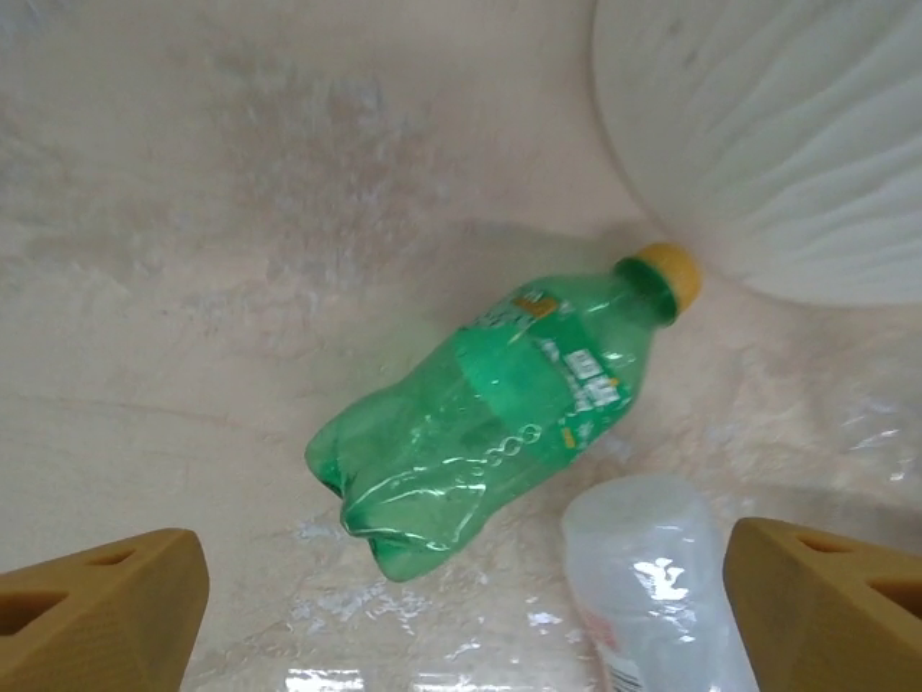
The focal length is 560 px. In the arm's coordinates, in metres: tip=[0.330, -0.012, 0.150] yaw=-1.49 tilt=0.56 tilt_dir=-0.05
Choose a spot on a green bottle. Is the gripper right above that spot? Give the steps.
Green bottle: pixel (497, 433)
Going straight down, the gripper lands at: (438, 478)
Gap right in the picture: about 0.019 m
Gap up in the picture: about 0.013 m
Picture right, in the arm's axes = (cos(yaw), sin(yaw)) = (cos(-1.49), sin(-1.49)) = (0.081, -0.997)
Picture up, in the arm's axes = (-sin(yaw), cos(yaw)) = (0.997, 0.081)
Move = gap right * picture right + gap up * picture up = 0.019 * (0.081, -0.997) + 0.013 * (0.997, 0.081) = (0.014, -0.018) m
Target = tip + move = (0.330, -0.012) + (0.014, -0.018) = (0.344, -0.030) m
Length of the move = sqrt(0.014^2 + (-0.018)^2) = 0.023 m
Lined up (within 0.02 m)? 0.023 >= 0.02, so no
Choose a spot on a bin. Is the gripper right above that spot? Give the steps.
Bin: pixel (778, 144)
Going straight down, the gripper lands at: (438, 478)
Gap right in the picture: about 0.092 m
Gap up in the picture: about 0.095 m
Picture right, in the arm's axes = (cos(yaw), sin(yaw)) = (cos(-1.49), sin(-1.49)) = (0.081, -0.997)
Picture up, in the arm's axes = (-sin(yaw), cos(yaw)) = (0.997, 0.081)
Move = gap right * picture right + gap up * picture up = 0.092 * (0.081, -0.997) + 0.095 * (0.997, 0.081) = (0.102, -0.084) m
Target = tip + move = (0.330, -0.012) + (0.102, -0.084) = (0.432, -0.096) m
Length of the move = sqrt(0.102^2 + (-0.084)^2) = 0.132 m
Lined up (within 0.02 m)? 0.132 >= 0.02, so no
